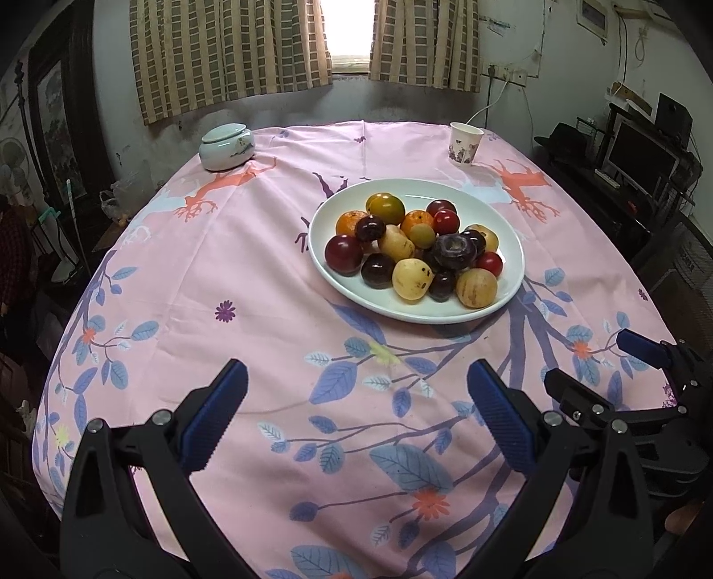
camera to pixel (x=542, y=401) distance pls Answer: 0.193 m.
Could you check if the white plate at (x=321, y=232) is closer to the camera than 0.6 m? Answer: Yes.
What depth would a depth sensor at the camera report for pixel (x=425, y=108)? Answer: 1.035 m.
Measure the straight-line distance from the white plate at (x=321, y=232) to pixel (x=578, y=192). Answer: 1.174 m.
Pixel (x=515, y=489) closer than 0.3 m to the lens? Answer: Yes.
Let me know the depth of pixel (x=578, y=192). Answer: 0.843 m.
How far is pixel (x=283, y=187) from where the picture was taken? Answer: 0.448 m.
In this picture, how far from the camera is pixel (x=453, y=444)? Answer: 0.176 m.
